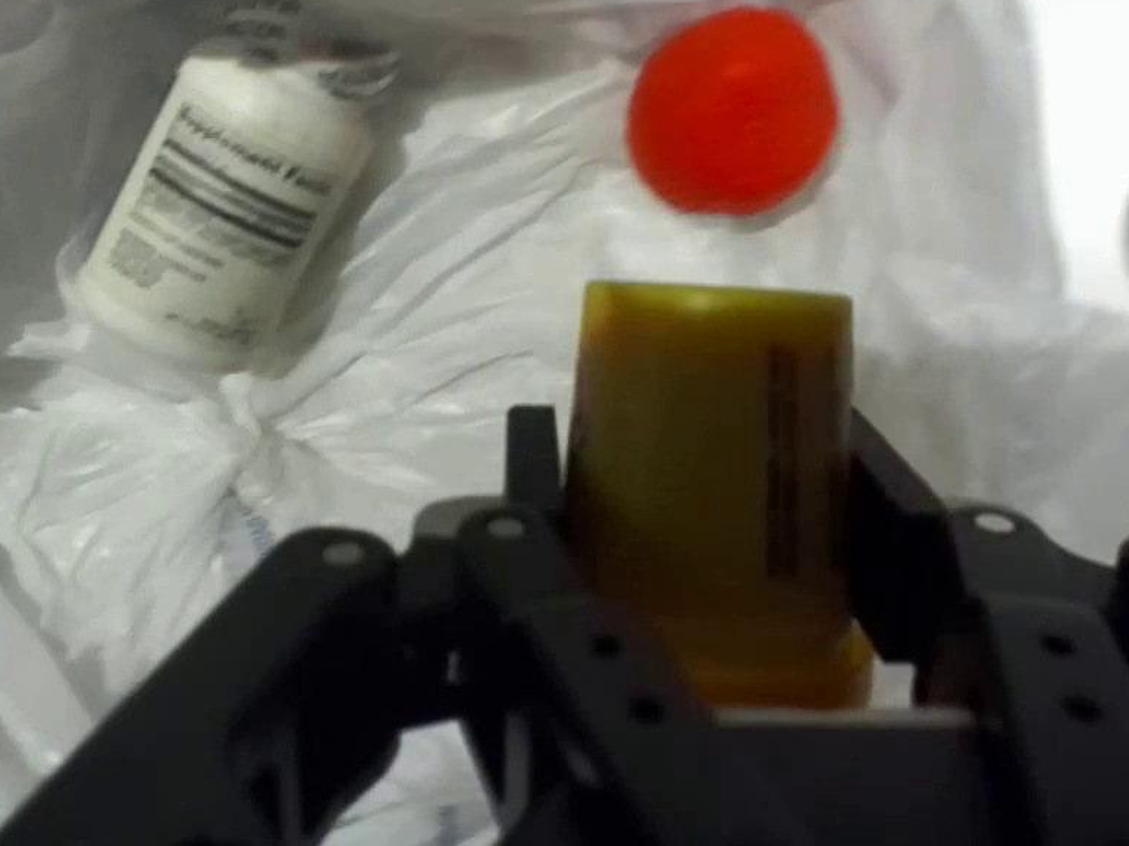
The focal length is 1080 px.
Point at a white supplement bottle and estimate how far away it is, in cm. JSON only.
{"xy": [260, 141], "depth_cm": 22.7}
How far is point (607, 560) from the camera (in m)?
0.138
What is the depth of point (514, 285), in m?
0.266
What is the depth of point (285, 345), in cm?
26.9
